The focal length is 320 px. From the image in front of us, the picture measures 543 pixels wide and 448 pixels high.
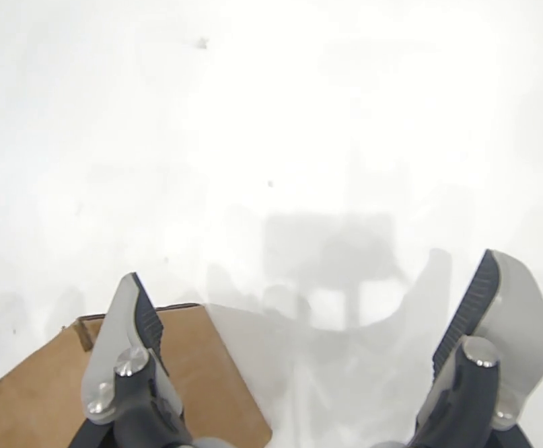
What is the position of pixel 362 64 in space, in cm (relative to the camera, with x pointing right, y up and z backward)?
(5.1, 8.7, -18.2)

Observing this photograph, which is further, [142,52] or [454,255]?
[142,52]

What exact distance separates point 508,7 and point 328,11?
0.308ft

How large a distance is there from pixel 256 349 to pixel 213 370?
0.086 ft

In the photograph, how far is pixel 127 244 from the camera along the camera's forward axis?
206mm

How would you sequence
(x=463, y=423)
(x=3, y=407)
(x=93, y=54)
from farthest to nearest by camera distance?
(x=93, y=54) → (x=3, y=407) → (x=463, y=423)

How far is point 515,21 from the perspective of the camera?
0.529 ft

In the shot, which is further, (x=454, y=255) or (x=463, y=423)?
(x=454, y=255)

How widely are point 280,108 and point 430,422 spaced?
17.0 cm

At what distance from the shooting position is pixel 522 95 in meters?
0.154

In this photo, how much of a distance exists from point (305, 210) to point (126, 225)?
0.373 ft

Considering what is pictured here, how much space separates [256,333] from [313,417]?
51mm

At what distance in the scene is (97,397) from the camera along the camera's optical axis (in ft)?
0.246

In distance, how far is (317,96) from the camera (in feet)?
0.611

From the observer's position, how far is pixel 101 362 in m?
0.083

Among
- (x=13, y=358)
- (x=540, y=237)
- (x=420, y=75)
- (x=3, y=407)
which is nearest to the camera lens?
(x=3, y=407)

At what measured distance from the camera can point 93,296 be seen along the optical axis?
0.676 ft

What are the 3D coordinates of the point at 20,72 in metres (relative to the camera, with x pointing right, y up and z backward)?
(-0.196, 0.120, -0.268)

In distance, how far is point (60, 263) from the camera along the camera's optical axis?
219 mm

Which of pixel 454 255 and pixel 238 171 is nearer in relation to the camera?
pixel 454 255

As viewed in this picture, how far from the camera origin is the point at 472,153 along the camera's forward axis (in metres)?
0.156

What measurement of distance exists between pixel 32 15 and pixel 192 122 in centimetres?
19.5

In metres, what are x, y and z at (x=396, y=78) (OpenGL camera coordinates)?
(0.068, 0.077, -0.175)
